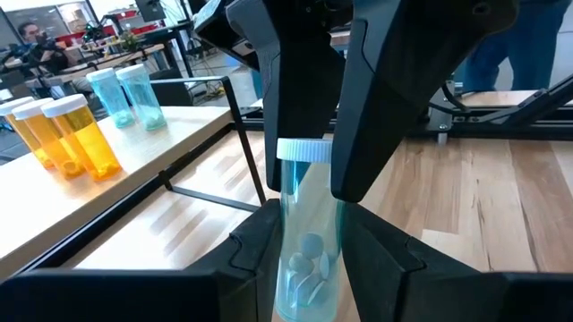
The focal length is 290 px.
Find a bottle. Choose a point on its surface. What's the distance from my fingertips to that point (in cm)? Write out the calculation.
Where the fingertips would meet: pixel (315, 214), depth ≈ 11.0 cm
Bottle: pixel (68, 111), depth ≈ 19.8 cm
Forward = object depth - fingertip depth = 19.8 - 11.0 = 8.8 cm
Right of the fingertips ≈ -16.2 cm
Down from the fingertips ≈ -5.5 cm
Straight-line distance = √(forward² + right² + down²) = √(8.8² + (-16.2)² + (-5.5)²) = 19.2 cm
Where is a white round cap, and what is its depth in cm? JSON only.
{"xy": [303, 150], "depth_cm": 8.7}
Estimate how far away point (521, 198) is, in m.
0.311
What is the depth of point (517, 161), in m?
0.363
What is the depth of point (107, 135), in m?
0.321
